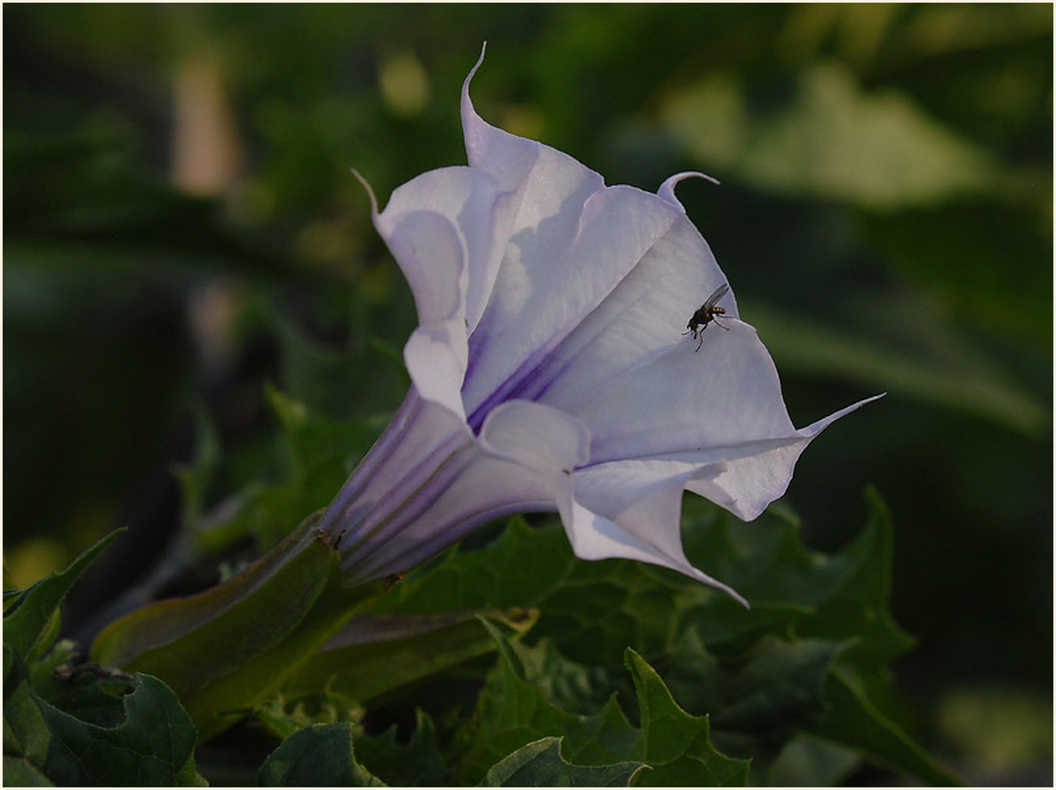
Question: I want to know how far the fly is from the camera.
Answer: I'd say 198 millimeters.

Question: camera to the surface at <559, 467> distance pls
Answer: Close to 175 millimeters.

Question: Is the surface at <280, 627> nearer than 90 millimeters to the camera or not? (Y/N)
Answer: N

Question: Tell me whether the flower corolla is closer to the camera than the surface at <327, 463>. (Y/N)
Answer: Y

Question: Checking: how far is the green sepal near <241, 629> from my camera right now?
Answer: That's 194 millimeters.

